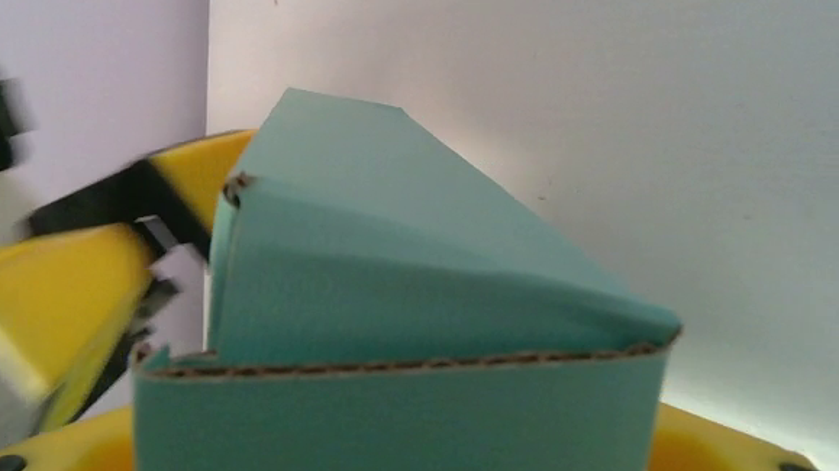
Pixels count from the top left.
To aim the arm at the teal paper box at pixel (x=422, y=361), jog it 0.003 meters right and 0.035 meters up.
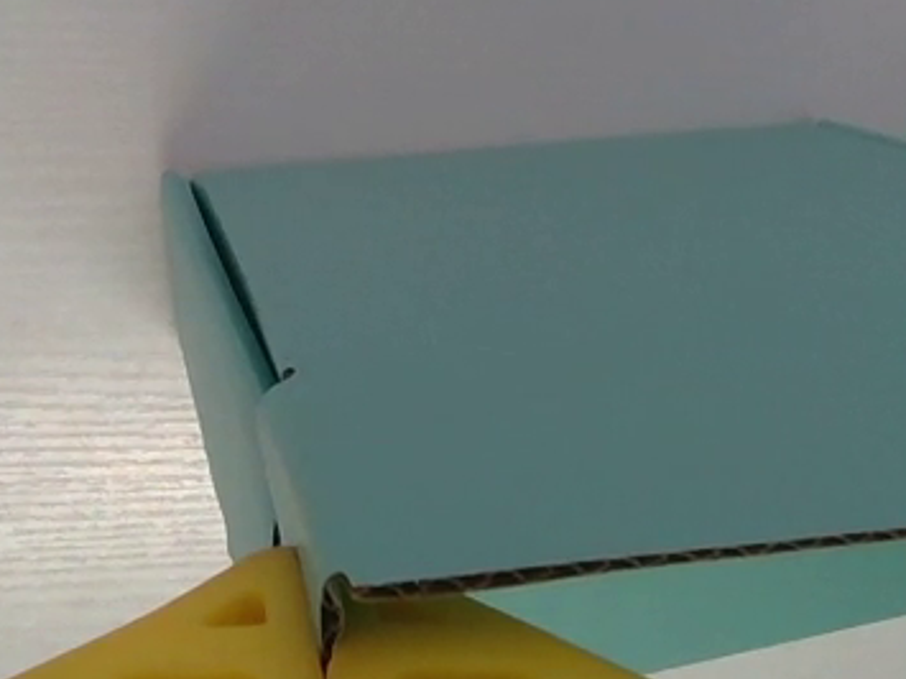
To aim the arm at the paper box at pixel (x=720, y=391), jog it 0.041 meters right and 0.009 meters up.
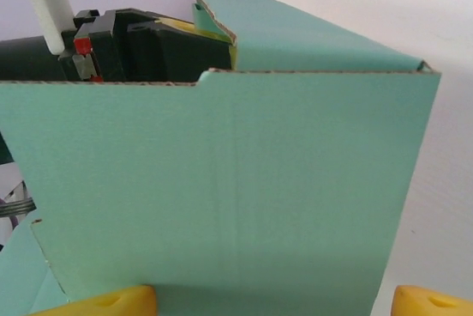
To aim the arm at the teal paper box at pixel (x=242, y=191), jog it 0.008 meters left and 0.035 meters up.
